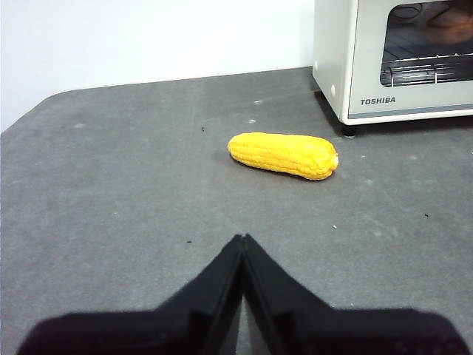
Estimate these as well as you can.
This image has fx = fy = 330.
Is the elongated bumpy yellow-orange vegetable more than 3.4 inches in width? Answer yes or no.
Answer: no
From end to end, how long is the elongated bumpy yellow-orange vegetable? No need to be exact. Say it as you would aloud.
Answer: five inches
